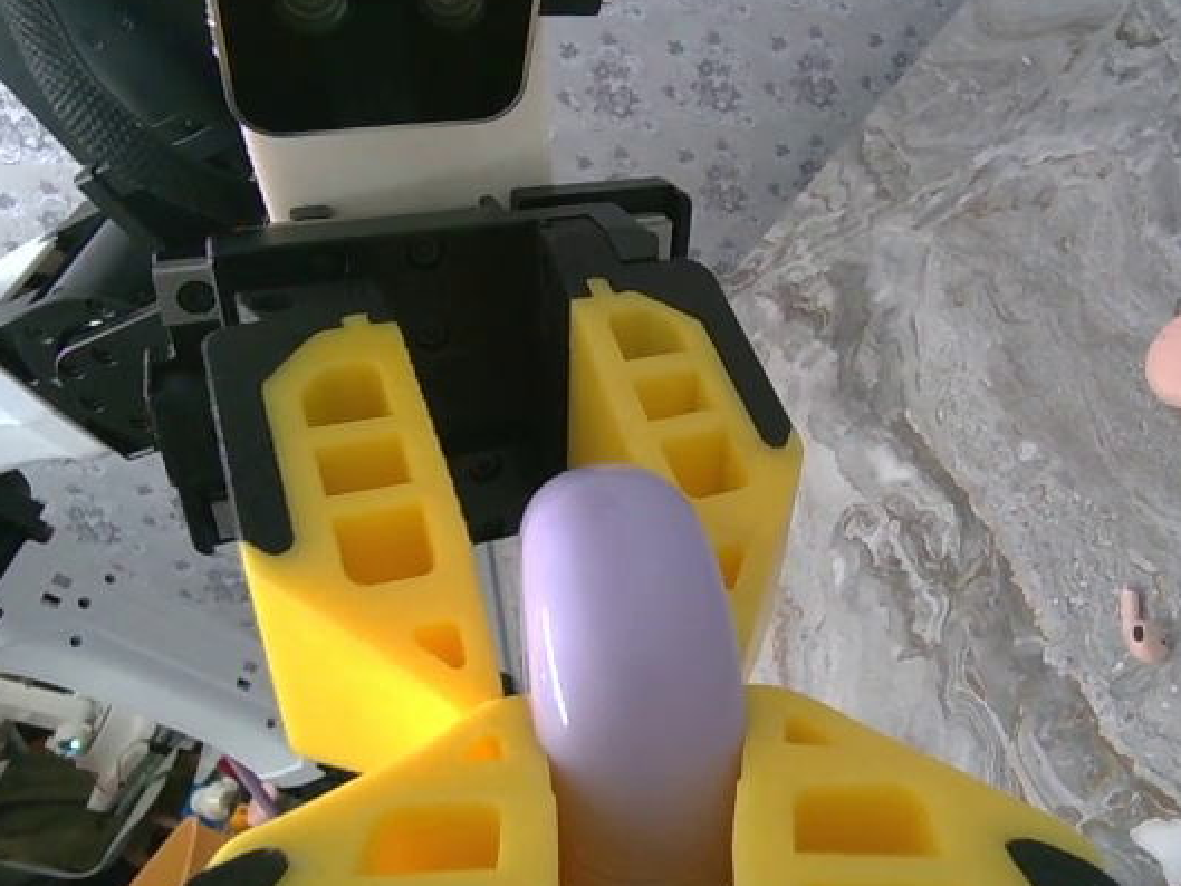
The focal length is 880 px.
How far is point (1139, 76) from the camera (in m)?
0.487
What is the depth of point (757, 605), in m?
0.108
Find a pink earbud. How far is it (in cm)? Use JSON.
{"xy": [1144, 637], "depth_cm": 31.8}
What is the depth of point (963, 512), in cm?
42.8
